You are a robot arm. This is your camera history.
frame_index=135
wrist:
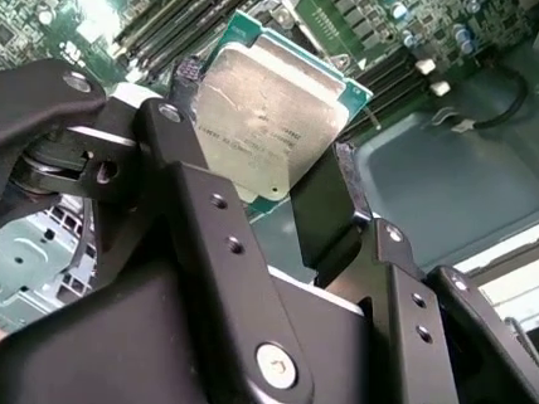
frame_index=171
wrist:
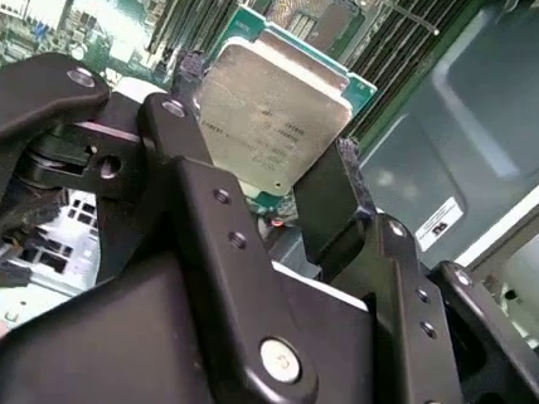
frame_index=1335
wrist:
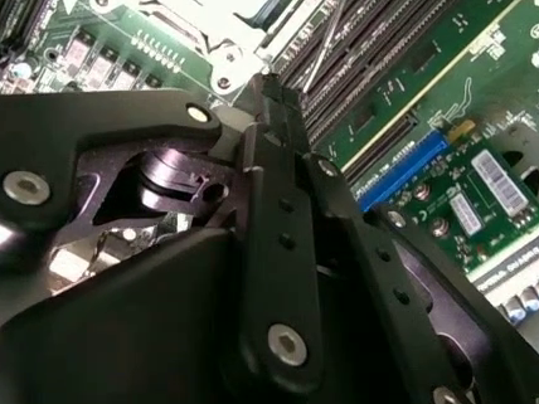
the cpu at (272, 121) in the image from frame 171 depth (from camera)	144 mm
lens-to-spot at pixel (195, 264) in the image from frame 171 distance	76 mm
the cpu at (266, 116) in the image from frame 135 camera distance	144 mm
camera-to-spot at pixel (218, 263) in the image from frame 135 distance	75 mm
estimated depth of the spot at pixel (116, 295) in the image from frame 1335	70 mm
